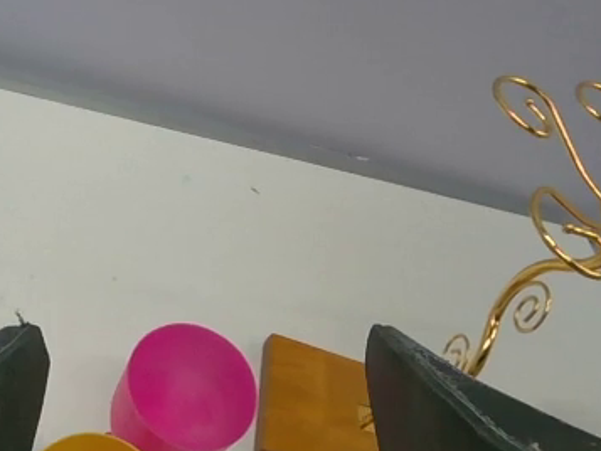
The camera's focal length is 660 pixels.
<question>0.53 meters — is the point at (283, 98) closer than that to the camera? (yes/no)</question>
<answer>no</answer>
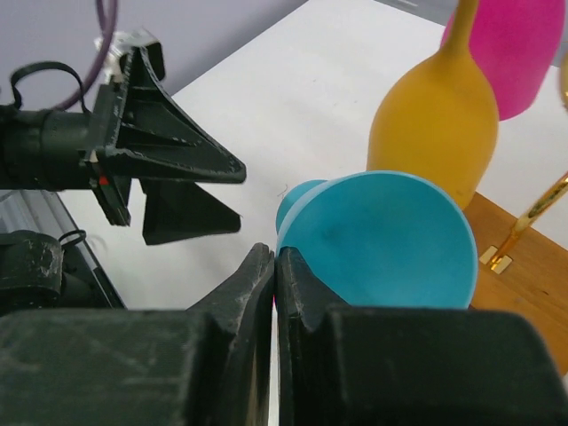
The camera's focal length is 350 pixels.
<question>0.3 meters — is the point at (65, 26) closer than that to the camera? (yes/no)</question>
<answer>no</answer>
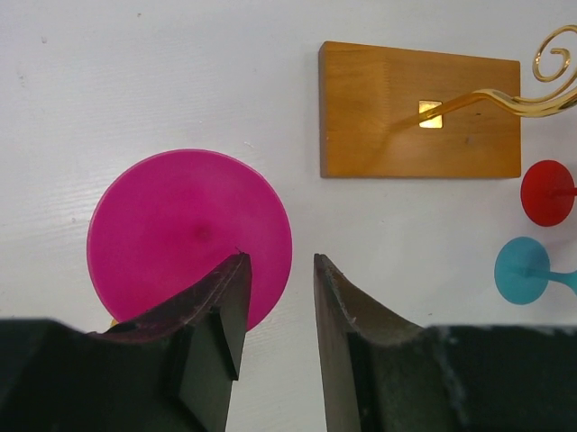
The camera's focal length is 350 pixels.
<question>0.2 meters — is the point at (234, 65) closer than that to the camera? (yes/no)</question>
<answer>no</answer>
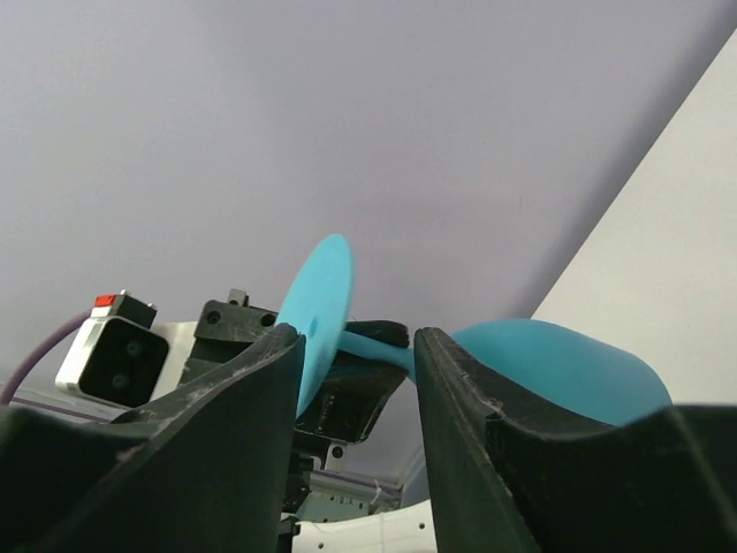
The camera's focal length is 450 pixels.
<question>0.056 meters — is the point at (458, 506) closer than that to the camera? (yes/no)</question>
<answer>no</answer>
